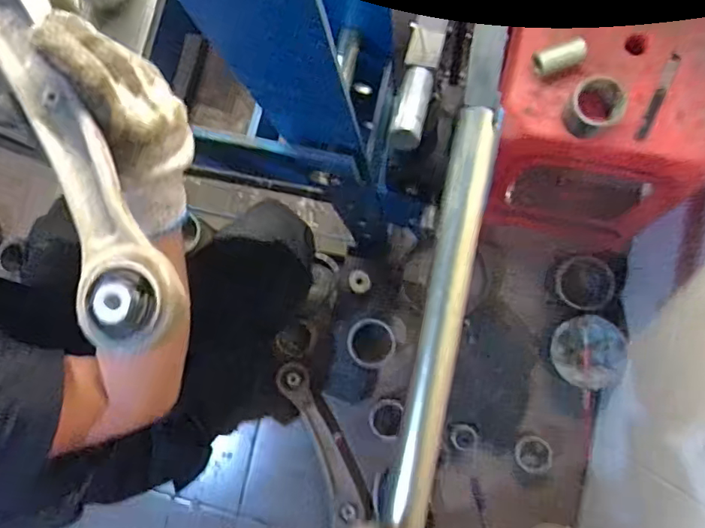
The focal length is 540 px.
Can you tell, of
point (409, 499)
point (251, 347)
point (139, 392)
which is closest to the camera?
point (409, 499)

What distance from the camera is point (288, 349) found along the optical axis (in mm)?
1019

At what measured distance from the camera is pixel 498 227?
105.4 cm

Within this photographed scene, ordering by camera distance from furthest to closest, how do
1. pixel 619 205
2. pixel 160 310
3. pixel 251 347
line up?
pixel 619 205 > pixel 251 347 > pixel 160 310

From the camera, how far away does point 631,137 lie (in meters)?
0.657

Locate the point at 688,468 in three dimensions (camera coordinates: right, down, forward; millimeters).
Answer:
(422, 257, 692)

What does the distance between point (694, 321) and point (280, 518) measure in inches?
30.88

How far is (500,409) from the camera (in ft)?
3.370

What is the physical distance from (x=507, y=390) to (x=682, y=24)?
0.651 metres

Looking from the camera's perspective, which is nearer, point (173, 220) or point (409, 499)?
point (409, 499)

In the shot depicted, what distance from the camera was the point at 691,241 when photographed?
814 mm

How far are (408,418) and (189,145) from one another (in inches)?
10.99

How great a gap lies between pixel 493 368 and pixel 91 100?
2.871ft

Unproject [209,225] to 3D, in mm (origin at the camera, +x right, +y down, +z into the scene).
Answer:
(-300, -81, 1129)

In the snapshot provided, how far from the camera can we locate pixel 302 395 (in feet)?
3.443

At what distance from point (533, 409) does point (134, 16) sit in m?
0.889

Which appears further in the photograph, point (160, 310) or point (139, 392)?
point (139, 392)

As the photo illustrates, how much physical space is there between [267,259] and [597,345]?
0.586 meters

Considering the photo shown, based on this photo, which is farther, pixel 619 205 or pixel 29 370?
pixel 619 205

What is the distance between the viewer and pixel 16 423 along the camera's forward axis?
0.457 meters

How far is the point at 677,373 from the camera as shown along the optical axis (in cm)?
76.2

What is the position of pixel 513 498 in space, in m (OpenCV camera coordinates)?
(0.292, 0.426, 0.992)

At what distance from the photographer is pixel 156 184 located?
0.415 m
